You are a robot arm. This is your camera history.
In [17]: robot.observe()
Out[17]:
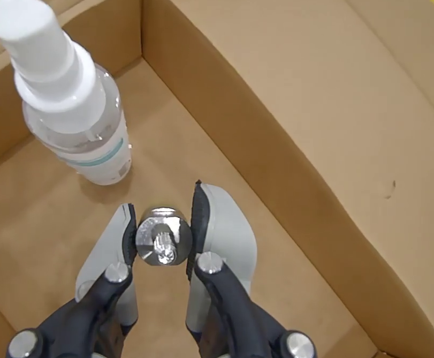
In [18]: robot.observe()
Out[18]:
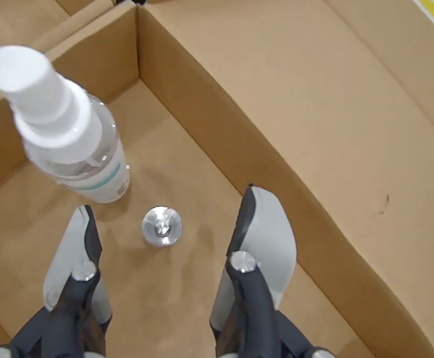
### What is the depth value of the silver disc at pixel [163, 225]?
It's 19.0 cm away.

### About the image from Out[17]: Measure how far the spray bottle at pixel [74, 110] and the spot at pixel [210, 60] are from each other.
My estimate is 10.0 cm.

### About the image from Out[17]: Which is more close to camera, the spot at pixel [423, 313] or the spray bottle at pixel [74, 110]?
The spray bottle at pixel [74, 110], by the look of it.

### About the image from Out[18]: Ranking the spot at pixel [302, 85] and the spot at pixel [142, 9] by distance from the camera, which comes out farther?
The more distant is the spot at pixel [302, 85].

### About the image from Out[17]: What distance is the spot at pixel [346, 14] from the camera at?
Close to 25.9 cm.

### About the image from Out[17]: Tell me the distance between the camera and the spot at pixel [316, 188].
Somewhere near 15.9 cm.

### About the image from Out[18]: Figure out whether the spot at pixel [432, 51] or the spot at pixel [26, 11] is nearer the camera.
That would be the spot at pixel [26, 11].

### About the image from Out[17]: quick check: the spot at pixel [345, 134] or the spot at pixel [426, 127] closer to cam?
That would be the spot at pixel [345, 134].

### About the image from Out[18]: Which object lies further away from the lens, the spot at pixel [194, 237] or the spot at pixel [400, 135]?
The spot at pixel [400, 135], it's more distant.

